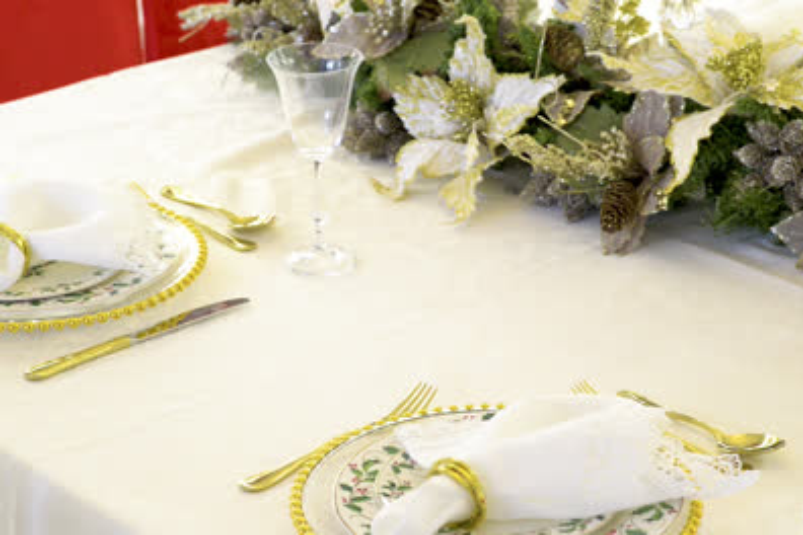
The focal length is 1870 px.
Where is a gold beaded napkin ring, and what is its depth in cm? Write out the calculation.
Position in the image: (467, 485)
Edges: (447, 459), (479, 523)
Size in pixels = √((479 - 447)² + (523 - 459)²) = 72 px
Physical size ≈ 4.8 cm
Distance = focal length · physical size / size in pixels = 1870 · 4.8 / 72 = 124.7 cm
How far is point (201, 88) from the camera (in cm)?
217.7
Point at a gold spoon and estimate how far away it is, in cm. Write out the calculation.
Position in the image: (720, 438)
Edges: (617, 394), (779, 448)
Size in pixels = √((779 - 617)² + (448 - 394)²) = 171 px
Physical size ≈ 12.4 cm
Distance = focal length · physical size / size in pixels = 1870 · 12.4 / 171 = 135.6 cm
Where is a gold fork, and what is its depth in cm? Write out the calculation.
Position in the image: (295, 465)
Edges: (244, 489), (436, 390)
Size in pixels = √((436 - 244)² + (489 - 390)²) = 216 px
Physical size ≈ 16.5 cm
Distance = focal length · physical size / size in pixels = 1870 · 16.5 / 216 = 142.8 cm
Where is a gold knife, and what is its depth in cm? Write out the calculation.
Position in the image: (130, 339)
Edges: (25, 375), (246, 298)
Size in pixels = √((246 - 25)² + (375 - 298)²) = 234 px
Physical size ≈ 18.2 cm
Distance = focal length · physical size / size in pixels = 1870 · 18.2 / 234 = 145.4 cm
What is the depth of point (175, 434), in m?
1.388
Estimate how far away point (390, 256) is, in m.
1.689
